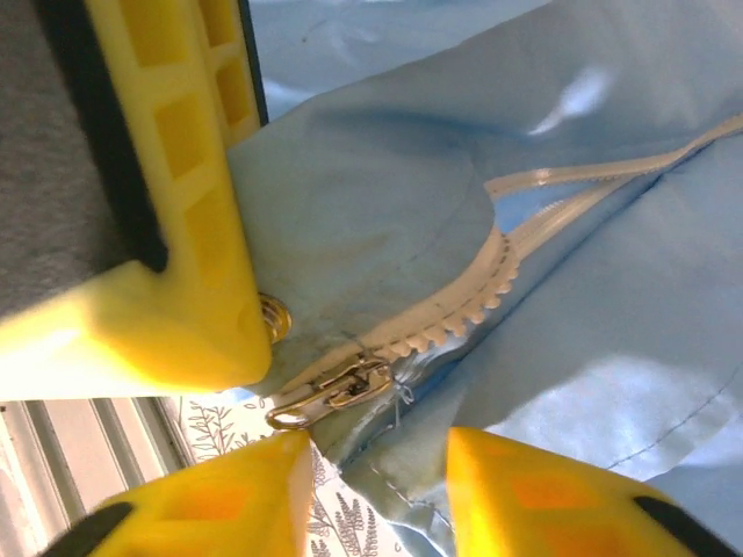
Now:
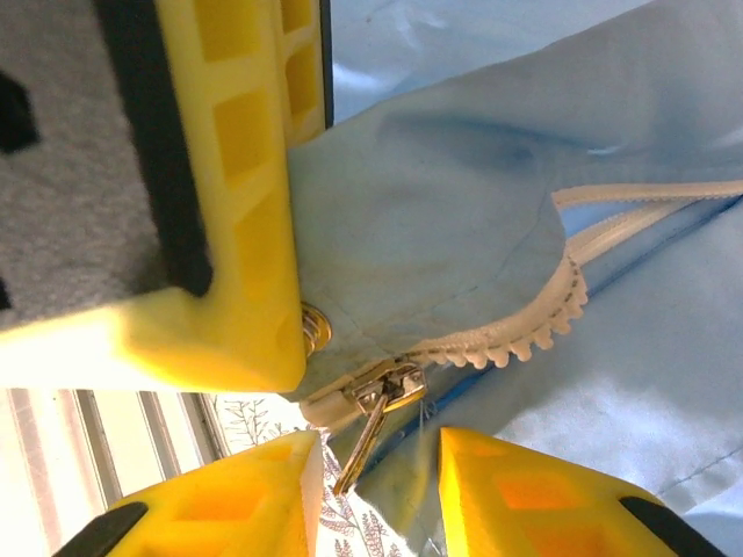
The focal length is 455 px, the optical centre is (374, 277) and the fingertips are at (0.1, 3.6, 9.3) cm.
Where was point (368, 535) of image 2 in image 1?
[343, 532]
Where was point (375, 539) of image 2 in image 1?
[350, 535]
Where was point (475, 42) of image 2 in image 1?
[407, 52]
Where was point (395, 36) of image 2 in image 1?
[331, 53]
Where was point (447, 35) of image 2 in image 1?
[381, 48]
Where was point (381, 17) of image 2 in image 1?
[316, 37]
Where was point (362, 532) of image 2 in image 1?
[337, 530]
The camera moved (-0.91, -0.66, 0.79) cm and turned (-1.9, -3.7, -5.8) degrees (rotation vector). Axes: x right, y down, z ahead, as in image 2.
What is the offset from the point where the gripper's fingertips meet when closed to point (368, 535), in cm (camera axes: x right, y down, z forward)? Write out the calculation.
Same point in image 1: (343, 532)
Lens distortion: small
Corrected for the turn = (343, 532) rotated by (1.9, 3.7, 5.8) degrees = (348, 509)
Parallax in y = 509 - 535 = -26 px
Pixels from centre = 509 - 277 = 232 px
Depth = (focal length * move down - pixels from centre * move ahead) / parallax = (455 * (-0.66) - 232 * 0.79) / (-26) = (-300.3 - 183.28) / (-26) = -483.58 / (-26) = 18.6 cm
Right of the camera: about -0.3 cm
Down from the camera: about 10.7 cm
From the fingertips = (right, down, depth) - fingertips = (-0.3, 10.7, 18.6) - (0.1, 3.6, 9.3) = (-0.4, 7.1, 9.3) cm
Between the fingers? no
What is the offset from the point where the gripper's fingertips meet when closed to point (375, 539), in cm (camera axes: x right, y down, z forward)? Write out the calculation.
Same point in image 1: (350, 535)
Lens distortion: small
Corrected for the turn = (350, 535) rotated by (1.9, 3.7, 5.8) degrees = (355, 513)
Parallax in y = 513 - 539 = -26 px
Pixels from centre = 513 - 277 = 236 px
Depth = (focal length * move down - pixels from centre * move ahead) / parallax = (455 * (-0.66) - 236 * 0.79) / (-26) = (-300.3 - 186.44) / (-26) = -486.74 / (-26) = 18.7 cm
Right of the camera = (x - centre x) * depth / focal length = (375 - 374) * 18.7 / 455 = 0.0 cm
Down from the camera = (y - centre y) * depth / focal length = (539 - 277) * 18.7 / 455 = 10.8 cm
From the fingertips = (right, down, depth) - fingertips = (0.0, 10.8, 18.7) - (0.1, 3.6, 9.3) = (-0.1, 7.2, 9.4) cm
Between the fingers? no
